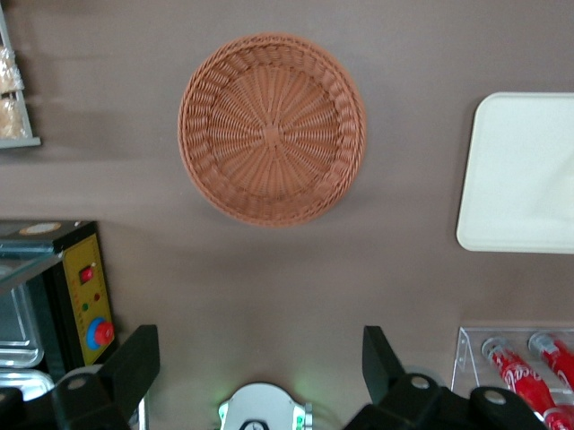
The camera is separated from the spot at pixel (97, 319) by 648 mm.
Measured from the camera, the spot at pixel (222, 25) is 549 mm away.
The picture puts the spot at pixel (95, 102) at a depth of 595 mm.
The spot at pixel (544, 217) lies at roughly 602 mm from the camera.
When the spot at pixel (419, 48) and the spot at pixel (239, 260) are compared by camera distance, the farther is the spot at pixel (239, 260).
